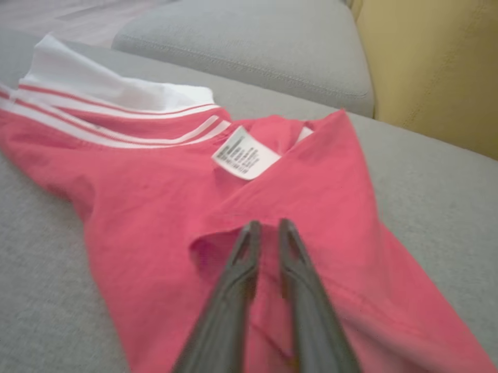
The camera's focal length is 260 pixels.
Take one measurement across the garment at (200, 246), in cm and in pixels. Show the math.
Real span ~ 14.8 cm
Edges: (106, 304), (360, 149)
Span in pixels = sqrt((360 - 106)**2 + (304 - 149)**2) = 298 px
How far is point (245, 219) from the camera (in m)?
0.115
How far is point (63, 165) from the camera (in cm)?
13.5
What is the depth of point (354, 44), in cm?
68.6
